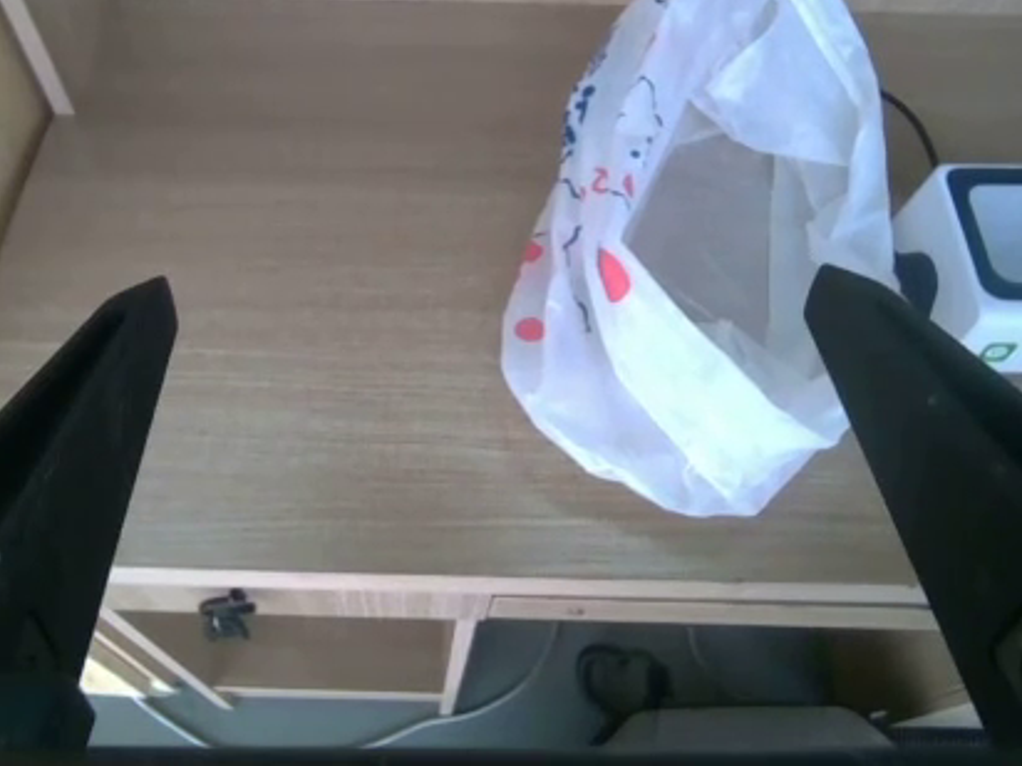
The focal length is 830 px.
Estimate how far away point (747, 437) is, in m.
0.36
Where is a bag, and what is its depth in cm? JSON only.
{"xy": [708, 246], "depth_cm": 51.3}
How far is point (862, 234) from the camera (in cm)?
47.4
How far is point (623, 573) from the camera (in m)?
0.40
